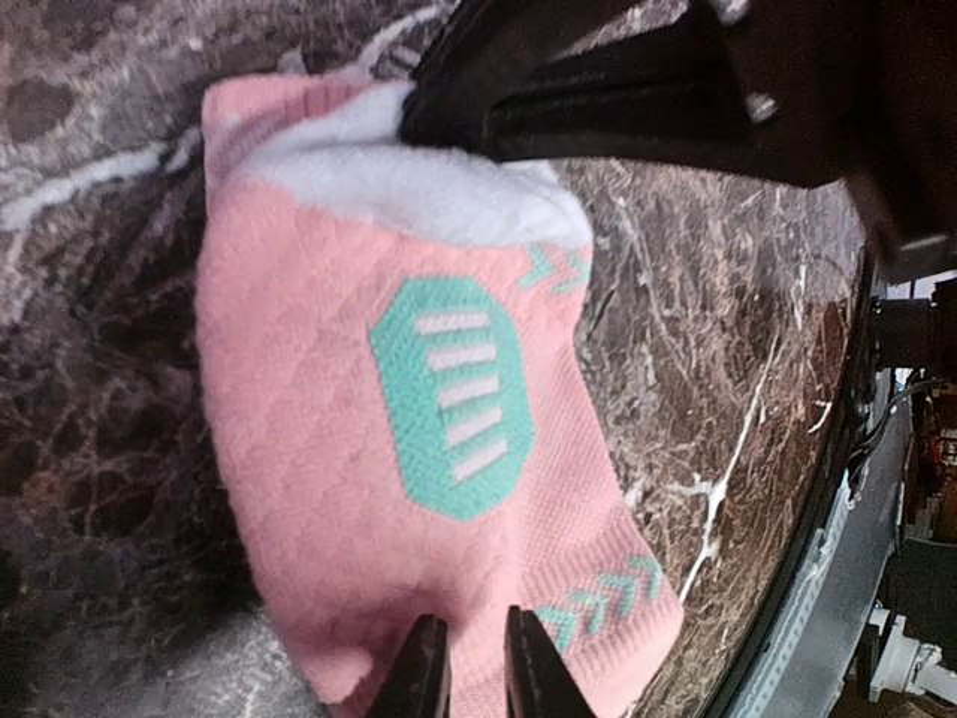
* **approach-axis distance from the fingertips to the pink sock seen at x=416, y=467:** 0.5 inches
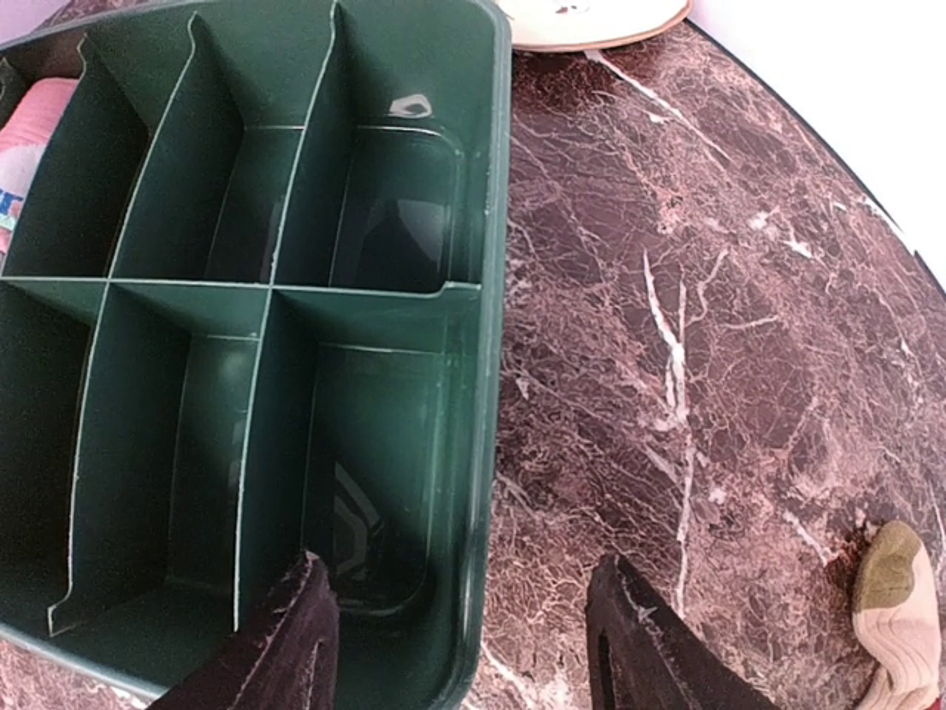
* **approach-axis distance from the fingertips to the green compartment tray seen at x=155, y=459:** 2.9 inches
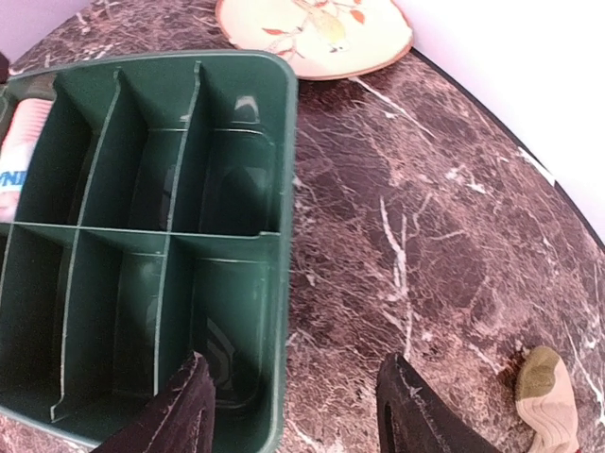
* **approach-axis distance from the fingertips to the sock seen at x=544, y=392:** 2.1 inches
